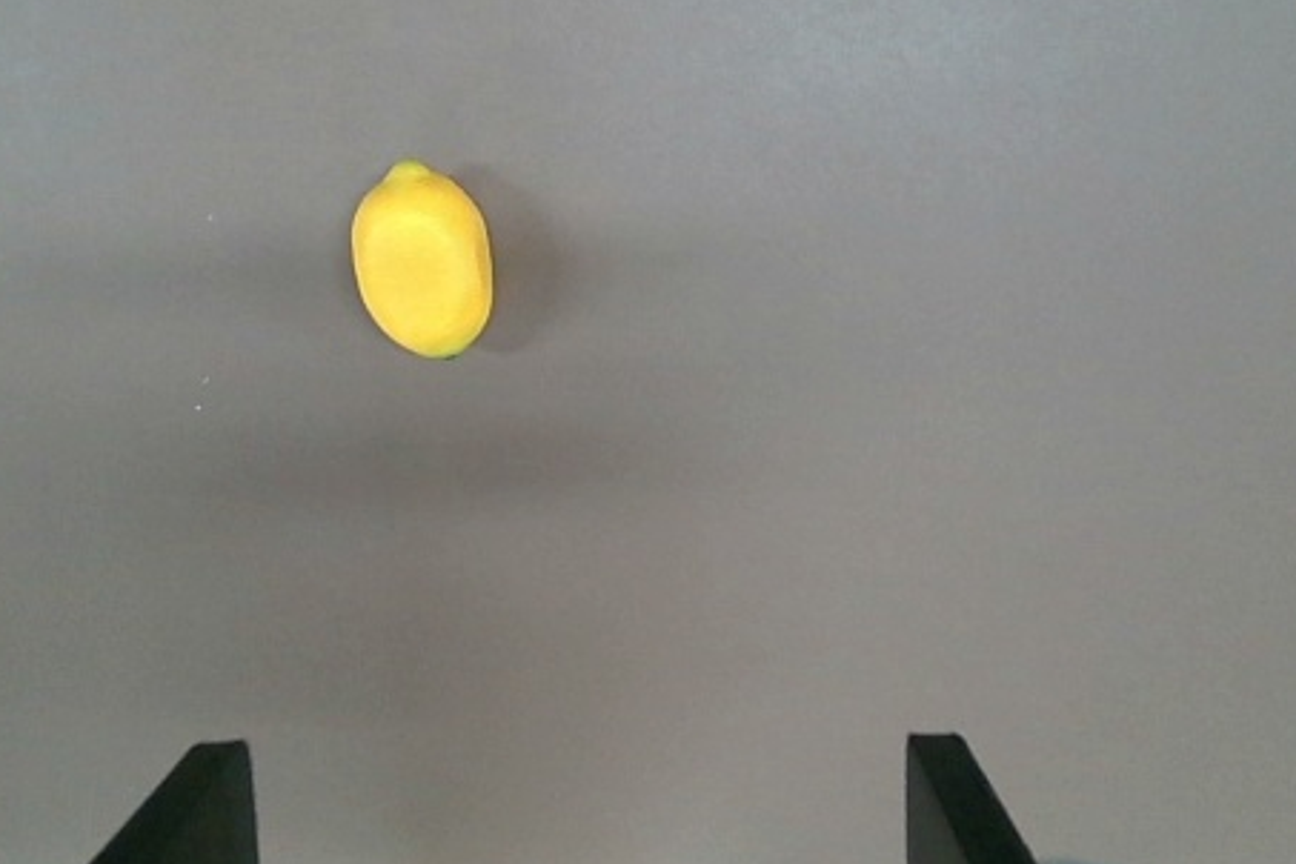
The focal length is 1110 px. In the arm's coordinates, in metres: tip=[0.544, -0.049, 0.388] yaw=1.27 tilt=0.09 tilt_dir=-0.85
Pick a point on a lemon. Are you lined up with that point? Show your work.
Lemon: at (421, 233)
Where the gripper would land: (661, 321)
Gap right in the picture ≈ -0.103 m
Gap up in the picture ≈ 0.050 m
Picture right, in the arm's axes = (cos(yaw), sin(yaw)) = (cos(1.27), sin(1.27)) = (0.296, 0.955)
Picture up, in the arm's axes = (-sin(yaw), cos(yaw)) = (-0.955, 0.296)
Move = gap right × picture right + gap up × picture up = -0.103 × (0.296, 0.955) + 0.050 × (-0.955, 0.296) = (-0.078, -0.084) m
Goal = tip + move = (0.544, -0.049) + (-0.078, -0.084) = (0.466, -0.133) m
Length of the move = √((-0.078)² + (-0.084)²) = 0.115 m
Lined up (within 0.02 m)? 0.115 ≥ 0.02, so no
